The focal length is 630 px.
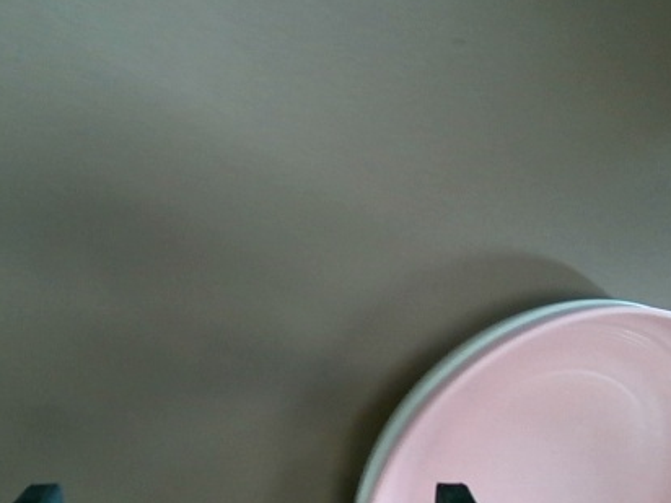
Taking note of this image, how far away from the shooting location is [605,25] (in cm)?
26.3

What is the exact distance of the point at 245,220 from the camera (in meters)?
0.23

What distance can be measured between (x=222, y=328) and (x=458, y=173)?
0.11 meters

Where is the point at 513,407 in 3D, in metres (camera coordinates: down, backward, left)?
(0.070, -0.287, -0.079)

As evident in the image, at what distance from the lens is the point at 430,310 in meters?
0.27

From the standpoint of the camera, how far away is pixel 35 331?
8.64 inches

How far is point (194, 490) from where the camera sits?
0.26m

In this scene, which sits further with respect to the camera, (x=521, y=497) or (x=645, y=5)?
(x=521, y=497)

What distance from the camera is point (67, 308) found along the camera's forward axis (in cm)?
22.1

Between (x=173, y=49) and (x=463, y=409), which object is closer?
(x=173, y=49)

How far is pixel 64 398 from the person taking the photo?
0.23 meters

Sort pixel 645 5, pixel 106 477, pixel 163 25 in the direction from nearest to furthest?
pixel 163 25, pixel 106 477, pixel 645 5

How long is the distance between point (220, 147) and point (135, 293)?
6.2 cm

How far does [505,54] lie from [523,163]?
0.04 metres

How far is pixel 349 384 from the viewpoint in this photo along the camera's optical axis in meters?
0.27

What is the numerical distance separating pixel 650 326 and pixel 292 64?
0.19 m

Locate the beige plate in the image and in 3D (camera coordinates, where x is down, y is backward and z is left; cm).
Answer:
(370, 474), at (9.5, -26.8, -1.4)

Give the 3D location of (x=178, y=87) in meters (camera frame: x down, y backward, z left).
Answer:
(-0.057, -0.215, 0.054)
